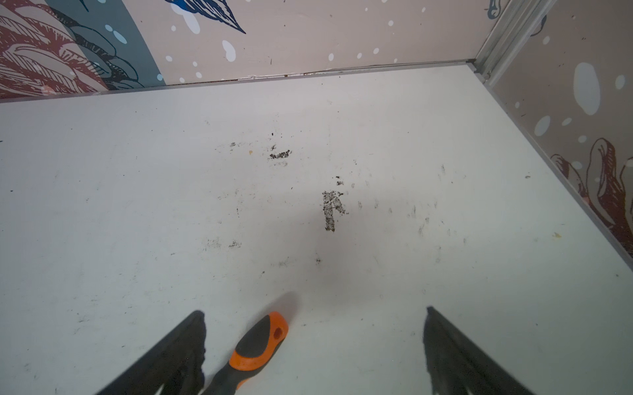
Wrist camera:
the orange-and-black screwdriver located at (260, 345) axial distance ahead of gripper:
3.8 cm
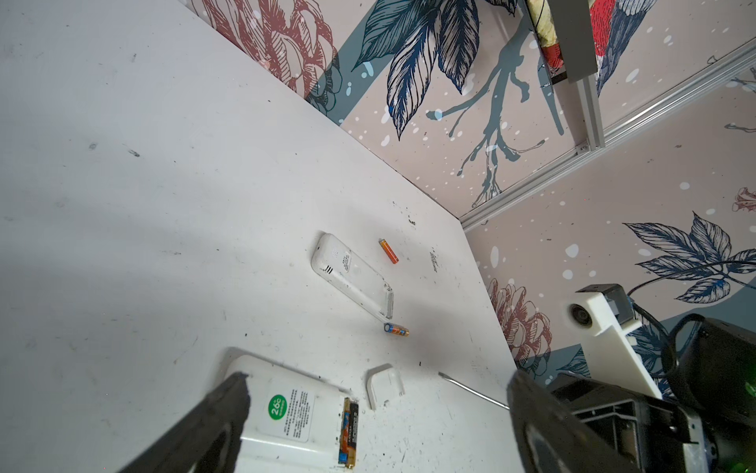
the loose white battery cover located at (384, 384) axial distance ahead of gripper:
13.6 cm
